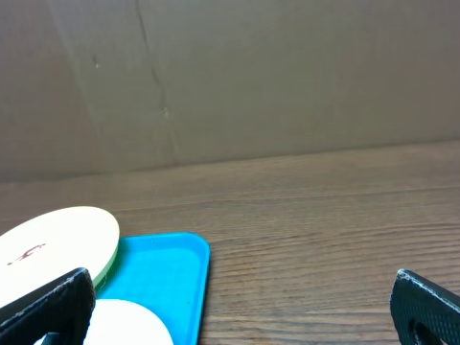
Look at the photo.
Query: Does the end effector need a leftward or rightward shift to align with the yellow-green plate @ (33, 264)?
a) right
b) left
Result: b) left
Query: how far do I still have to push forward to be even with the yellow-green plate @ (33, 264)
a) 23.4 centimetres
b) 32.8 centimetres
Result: a) 23.4 centimetres
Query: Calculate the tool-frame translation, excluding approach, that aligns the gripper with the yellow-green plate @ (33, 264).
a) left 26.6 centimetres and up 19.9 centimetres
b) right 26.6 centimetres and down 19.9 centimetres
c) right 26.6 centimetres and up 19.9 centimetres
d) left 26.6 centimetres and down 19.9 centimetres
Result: d) left 26.6 centimetres and down 19.9 centimetres
